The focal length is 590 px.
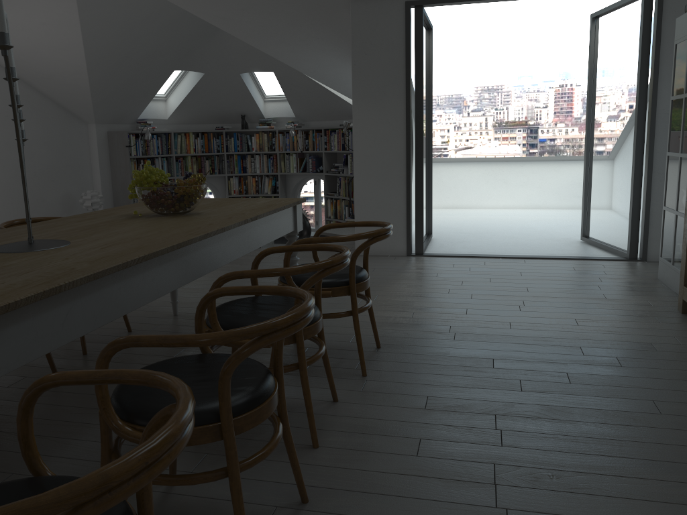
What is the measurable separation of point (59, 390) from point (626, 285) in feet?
13.0

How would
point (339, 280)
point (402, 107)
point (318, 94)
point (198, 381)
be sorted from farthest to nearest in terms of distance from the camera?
point (318, 94), point (402, 107), point (339, 280), point (198, 381)

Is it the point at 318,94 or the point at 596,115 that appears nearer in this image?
the point at 318,94

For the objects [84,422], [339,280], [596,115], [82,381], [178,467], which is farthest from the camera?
[596,115]

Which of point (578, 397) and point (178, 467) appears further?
point (578, 397)

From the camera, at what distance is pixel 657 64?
5113mm

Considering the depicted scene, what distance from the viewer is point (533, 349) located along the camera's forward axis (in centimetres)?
326

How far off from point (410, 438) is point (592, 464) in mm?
659

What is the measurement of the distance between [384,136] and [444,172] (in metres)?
3.99

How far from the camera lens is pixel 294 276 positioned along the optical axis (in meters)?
2.99

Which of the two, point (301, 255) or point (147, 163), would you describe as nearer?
point (147, 163)

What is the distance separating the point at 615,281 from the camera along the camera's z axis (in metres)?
4.71

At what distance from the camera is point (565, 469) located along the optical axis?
6.86 feet

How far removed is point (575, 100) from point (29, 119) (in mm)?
17493

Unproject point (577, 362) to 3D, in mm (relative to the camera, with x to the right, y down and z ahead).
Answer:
(1205, 633, 3065)

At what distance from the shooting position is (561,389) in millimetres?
2743

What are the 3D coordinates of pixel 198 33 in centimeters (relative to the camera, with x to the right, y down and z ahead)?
(-201, -286, 827)

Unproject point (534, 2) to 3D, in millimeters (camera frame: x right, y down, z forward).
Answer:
(6539, -8134, 20373)

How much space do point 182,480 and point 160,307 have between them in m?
2.90

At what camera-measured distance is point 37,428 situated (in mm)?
2493

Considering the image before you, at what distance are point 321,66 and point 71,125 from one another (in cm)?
412

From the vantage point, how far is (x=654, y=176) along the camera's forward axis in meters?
5.28

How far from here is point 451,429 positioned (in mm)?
2398
